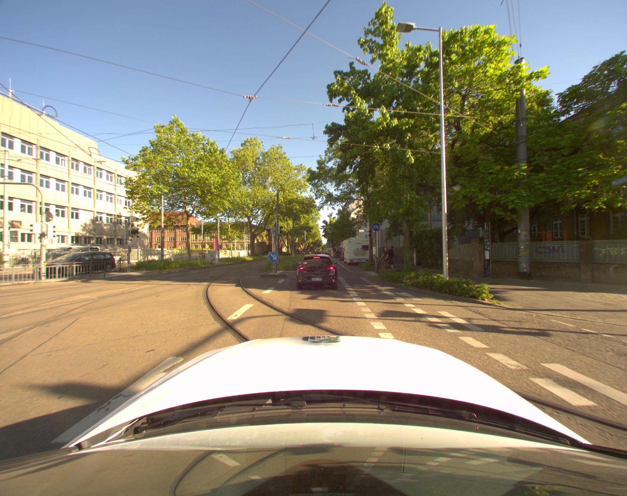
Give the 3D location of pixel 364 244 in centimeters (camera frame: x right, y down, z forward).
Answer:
(481, -19, 2426)

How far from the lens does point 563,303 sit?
681 centimetres

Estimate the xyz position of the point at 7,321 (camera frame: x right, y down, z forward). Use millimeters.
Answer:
(-7241, 1723, 5473)

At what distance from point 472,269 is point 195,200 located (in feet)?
90.1

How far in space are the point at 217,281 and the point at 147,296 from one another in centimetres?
407

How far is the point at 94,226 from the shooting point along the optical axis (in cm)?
4801

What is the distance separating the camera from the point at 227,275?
16.2 m

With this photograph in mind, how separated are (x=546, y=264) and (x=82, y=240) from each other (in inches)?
2612

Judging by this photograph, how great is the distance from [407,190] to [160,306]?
10906mm

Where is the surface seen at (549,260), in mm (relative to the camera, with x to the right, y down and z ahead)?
(10601, 623, 10733)

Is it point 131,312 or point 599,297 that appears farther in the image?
point 599,297

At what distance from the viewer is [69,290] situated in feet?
33.8

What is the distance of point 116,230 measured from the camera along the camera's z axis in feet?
175

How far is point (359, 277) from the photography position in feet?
47.4

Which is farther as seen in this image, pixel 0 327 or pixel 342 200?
pixel 342 200

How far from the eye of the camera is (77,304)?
24.1 ft

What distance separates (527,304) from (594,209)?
5.53 m

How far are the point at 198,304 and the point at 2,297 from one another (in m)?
8.44

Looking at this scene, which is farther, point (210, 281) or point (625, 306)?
point (210, 281)

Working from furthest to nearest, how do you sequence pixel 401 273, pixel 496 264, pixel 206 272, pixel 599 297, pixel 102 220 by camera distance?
pixel 102 220, pixel 206 272, pixel 496 264, pixel 401 273, pixel 599 297

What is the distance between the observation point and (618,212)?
21627mm

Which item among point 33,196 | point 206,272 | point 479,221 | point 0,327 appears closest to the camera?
point 0,327

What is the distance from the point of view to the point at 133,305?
693cm
